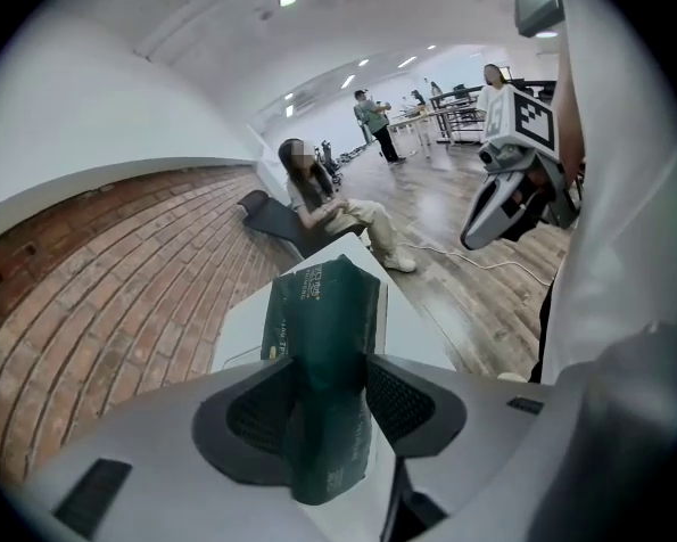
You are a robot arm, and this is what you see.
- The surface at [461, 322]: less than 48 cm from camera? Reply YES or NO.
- NO
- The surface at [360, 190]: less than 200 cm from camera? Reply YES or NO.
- NO
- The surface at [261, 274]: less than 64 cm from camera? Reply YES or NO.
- NO
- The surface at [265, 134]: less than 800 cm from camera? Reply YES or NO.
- YES
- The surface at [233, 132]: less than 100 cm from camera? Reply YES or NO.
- NO
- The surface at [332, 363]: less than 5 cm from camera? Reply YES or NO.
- NO
